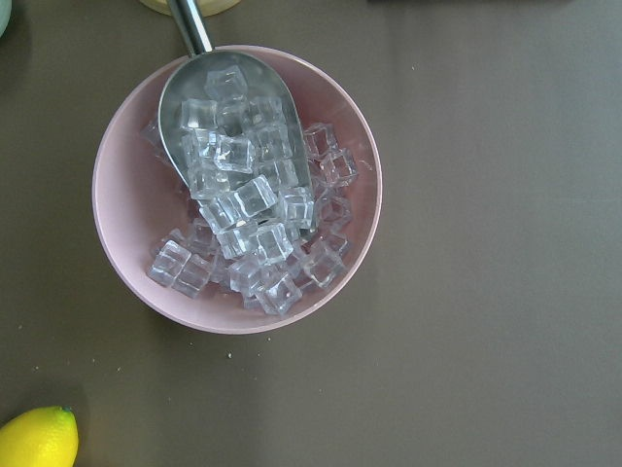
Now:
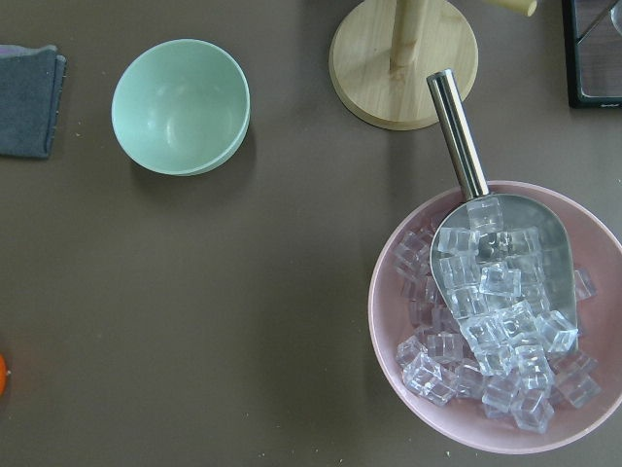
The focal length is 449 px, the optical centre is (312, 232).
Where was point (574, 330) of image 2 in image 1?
[310, 203]
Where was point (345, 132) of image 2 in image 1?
[129, 21]
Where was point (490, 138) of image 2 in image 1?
[283, 25]
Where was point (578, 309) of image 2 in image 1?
[349, 195]
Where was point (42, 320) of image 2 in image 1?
out of view
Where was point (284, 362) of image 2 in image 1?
[60, 270]
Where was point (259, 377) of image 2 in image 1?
[33, 287]
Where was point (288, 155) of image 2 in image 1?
[66, 46]
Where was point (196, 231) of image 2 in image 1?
out of view
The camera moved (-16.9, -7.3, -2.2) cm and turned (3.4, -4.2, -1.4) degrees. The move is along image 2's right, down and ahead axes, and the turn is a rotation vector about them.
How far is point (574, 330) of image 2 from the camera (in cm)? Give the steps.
Match in image 1: (310, 203)
Lens distortion: small
With the camera's turn undone = (310, 203) rotated by (-3.4, 4.2, 1.4) degrees = (343, 230)
Parallax in x = 343 − 574 = -231 px
Pixels from centre = 343 − 312 = 31 px
Depth = (focal length × move right − pixels from centre × move ahead) / parallax = (449 × (-16.9) − 31 × (-2.2)) / (-231) = (-7588.1 − (-68.2)) / (-231) = -7519.9 / (-231) = 32.6 cm
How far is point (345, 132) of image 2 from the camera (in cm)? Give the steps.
Match in image 1: (129, 21)
Lens distortion: small
With the camera's turn undone = (129, 21) rotated by (-3.4, 4.2, 1.4) degrees = (175, 54)
Parallax in x = 175 − 345 = -170 px
Pixels from centre = 175 − 312 = -137 px
Depth = (focal length × move right − pixels from centre × move ahead) / parallax = (449 × (-16.9) − (-137) × (-2.2)) / (-170) = (-7588.1 − 301.4) / (-170) = -7889.5 / (-170) = 46.4 cm
